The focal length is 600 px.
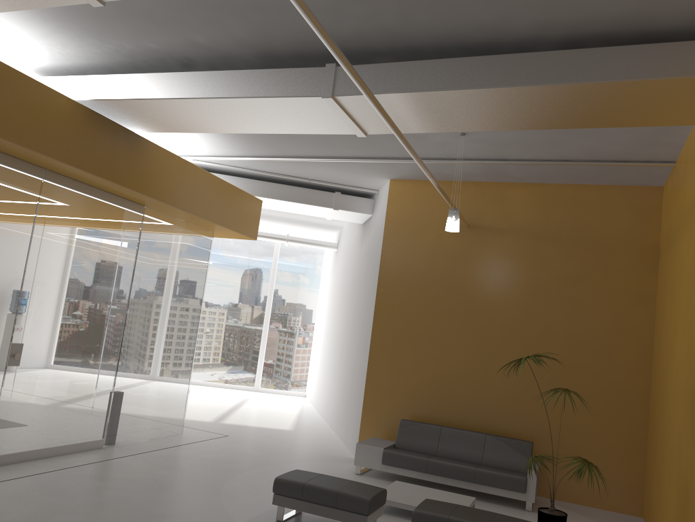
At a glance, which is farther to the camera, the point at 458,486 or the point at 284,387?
the point at 284,387

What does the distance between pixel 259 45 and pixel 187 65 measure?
43.6 inches

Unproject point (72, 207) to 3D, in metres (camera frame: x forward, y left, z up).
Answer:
(7.21, 3.29, 0.64)

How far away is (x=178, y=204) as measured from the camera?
8261mm

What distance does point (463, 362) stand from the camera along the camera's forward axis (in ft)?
29.7

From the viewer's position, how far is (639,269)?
332 inches

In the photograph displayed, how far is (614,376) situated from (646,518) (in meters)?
1.80

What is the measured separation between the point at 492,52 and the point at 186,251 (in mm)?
5747

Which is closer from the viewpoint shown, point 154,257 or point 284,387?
point 154,257

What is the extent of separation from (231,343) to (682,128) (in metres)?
13.2

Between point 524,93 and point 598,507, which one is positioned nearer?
point 524,93

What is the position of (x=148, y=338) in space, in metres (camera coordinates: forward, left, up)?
(8.64, 2.86, -1.12)

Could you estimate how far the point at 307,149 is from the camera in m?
8.92

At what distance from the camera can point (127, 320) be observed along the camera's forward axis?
8.21 m

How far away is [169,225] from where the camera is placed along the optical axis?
8893 millimetres

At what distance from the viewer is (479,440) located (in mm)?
8414

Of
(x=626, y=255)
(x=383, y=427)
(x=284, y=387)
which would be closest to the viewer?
(x=626, y=255)

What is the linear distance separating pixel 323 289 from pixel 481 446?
9.10 m

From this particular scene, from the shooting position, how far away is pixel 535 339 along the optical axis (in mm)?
8745

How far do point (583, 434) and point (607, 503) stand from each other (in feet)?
3.00

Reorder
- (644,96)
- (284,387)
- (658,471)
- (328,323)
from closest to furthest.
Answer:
1. (644,96)
2. (658,471)
3. (328,323)
4. (284,387)

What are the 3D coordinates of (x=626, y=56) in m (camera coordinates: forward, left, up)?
(4.70, -2.17, 1.59)

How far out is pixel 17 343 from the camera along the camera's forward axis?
663cm
